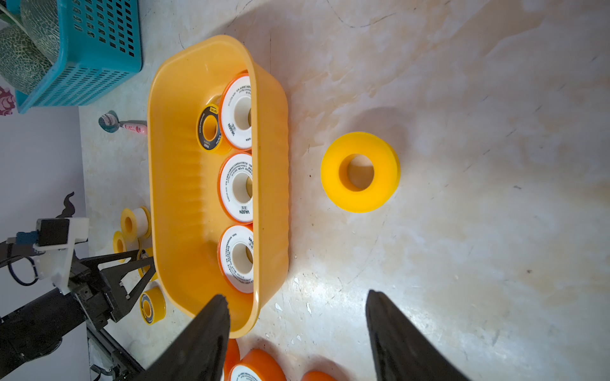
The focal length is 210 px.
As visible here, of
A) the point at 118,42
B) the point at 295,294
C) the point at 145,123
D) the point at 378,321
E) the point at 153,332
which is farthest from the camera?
the point at 153,332

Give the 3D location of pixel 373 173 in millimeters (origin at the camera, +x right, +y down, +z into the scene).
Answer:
(63, -9, 181)

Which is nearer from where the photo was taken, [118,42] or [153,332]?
[118,42]

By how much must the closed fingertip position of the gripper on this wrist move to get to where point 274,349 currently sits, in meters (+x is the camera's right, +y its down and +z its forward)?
(-0.029, 0.129, 0.156)

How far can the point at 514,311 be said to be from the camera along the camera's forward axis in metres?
0.141

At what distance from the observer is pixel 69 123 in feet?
1.862

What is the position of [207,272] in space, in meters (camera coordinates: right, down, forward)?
(-0.117, 0.105, 0.274)

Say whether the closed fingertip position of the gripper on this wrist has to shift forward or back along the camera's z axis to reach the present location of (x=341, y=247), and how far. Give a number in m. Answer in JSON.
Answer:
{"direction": "forward", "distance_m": 0.106}

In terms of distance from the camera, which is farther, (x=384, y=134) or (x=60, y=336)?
(x=60, y=336)

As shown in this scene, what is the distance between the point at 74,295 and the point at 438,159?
17.08 inches

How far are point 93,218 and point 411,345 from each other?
730 mm

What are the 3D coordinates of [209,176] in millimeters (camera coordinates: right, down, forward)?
(-120, -11, 289)

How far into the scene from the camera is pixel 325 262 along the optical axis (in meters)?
0.210

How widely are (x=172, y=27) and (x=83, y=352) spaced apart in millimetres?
876

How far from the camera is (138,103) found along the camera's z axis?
0.388 meters

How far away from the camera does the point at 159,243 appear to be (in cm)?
25.6

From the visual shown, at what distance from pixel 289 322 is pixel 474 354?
16.4 centimetres

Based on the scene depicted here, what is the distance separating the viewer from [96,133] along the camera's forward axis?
49.3 cm

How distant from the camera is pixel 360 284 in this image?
7.61 inches

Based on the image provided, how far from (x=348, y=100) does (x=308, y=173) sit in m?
0.072

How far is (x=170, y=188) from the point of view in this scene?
264mm

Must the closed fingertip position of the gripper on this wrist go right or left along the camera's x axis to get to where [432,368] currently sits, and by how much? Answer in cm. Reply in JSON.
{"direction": "right", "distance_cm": 3.5}

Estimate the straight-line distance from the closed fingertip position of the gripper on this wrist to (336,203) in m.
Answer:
0.091

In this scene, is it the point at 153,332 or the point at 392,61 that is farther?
the point at 153,332

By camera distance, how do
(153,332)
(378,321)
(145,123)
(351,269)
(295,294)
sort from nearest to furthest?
(378,321)
(351,269)
(295,294)
(145,123)
(153,332)

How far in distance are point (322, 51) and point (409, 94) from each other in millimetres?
88

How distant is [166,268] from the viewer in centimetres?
25.7
